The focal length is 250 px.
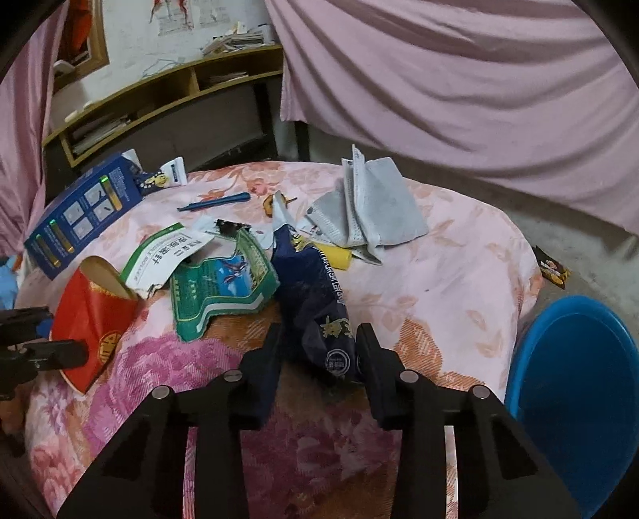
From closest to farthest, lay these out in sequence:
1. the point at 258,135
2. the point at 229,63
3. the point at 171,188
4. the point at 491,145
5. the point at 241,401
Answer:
1. the point at 241,401
2. the point at 171,188
3. the point at 491,145
4. the point at 229,63
5. the point at 258,135

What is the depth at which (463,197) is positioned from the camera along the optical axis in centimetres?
19.7

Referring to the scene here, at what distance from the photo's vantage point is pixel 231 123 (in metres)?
1.159

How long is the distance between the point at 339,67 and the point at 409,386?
105.8 cm

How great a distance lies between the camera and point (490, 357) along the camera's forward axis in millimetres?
102

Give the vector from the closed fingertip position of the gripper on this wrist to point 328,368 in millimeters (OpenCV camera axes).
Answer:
(4, 6, -33)

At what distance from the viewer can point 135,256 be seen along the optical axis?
0.149 metres

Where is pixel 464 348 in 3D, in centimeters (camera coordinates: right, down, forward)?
(7.9, 4.4, 10.9)

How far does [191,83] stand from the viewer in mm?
618

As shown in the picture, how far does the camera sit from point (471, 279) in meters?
0.139

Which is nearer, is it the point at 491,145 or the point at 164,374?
the point at 164,374

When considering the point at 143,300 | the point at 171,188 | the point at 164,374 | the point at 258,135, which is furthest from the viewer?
the point at 258,135

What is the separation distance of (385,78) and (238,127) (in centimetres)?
89.1

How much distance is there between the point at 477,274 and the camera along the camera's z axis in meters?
0.141

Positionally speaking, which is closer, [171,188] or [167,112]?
[171,188]

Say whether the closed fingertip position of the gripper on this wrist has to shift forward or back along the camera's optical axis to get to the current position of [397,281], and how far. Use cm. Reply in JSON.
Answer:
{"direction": "forward", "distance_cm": 2.5}

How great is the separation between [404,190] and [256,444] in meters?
0.198

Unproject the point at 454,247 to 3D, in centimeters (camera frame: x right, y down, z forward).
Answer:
(10.2, -1.4, 16.2)

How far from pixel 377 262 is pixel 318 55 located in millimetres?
1018

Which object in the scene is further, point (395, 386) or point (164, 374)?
point (164, 374)

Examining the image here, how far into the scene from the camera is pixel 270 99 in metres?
1.170

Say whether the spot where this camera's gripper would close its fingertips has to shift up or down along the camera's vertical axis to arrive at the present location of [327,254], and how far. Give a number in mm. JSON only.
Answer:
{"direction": "up", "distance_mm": 45}

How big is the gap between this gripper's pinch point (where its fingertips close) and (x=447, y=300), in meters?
0.080

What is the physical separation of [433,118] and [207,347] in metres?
0.928

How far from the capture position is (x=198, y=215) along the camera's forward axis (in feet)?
0.731

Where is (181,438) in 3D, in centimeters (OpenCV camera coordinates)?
(-4.2, 5.4, 5.4)

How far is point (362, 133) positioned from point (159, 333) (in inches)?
39.20
